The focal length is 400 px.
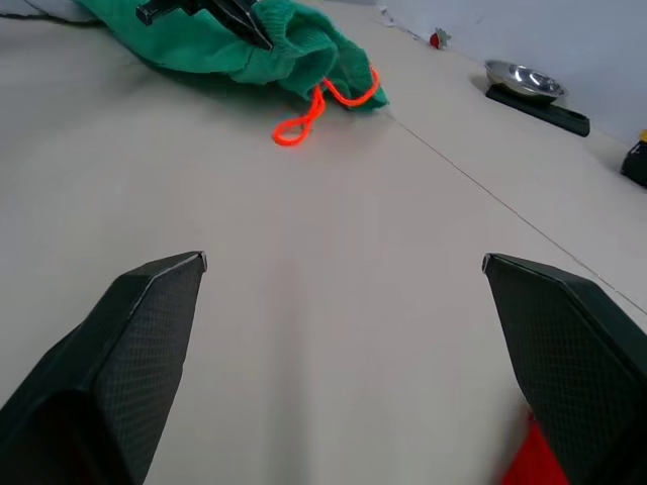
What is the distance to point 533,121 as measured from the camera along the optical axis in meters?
0.573

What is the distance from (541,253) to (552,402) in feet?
0.852

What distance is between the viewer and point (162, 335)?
0.240ft

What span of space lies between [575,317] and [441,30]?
86.2 cm

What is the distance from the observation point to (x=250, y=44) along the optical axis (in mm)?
325

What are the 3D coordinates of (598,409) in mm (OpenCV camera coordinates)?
(43, 27, 61)

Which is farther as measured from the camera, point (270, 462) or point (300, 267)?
point (300, 267)

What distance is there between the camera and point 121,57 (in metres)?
0.390

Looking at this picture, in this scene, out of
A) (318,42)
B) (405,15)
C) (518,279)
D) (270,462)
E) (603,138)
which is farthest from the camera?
(405,15)

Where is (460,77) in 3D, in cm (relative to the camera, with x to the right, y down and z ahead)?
(22.8, -27.3, 66.1)

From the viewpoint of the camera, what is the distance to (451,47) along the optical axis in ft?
2.646

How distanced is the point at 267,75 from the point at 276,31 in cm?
4.5

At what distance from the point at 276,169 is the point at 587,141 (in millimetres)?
499

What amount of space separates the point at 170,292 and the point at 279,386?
109 mm

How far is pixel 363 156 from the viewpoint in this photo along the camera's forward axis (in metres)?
0.352

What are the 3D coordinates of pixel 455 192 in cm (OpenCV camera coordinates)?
(11.4, -4.1, 34.4)

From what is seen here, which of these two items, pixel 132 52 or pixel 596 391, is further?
pixel 132 52

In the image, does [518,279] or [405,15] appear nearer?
[518,279]

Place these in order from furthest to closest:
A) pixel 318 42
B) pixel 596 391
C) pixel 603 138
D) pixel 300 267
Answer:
1. pixel 603 138
2. pixel 318 42
3. pixel 300 267
4. pixel 596 391

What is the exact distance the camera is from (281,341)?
0.190 m

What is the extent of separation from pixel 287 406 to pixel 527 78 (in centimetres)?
71.2

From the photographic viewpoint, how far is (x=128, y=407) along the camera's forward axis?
0.200ft

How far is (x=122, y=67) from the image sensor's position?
0.375 meters
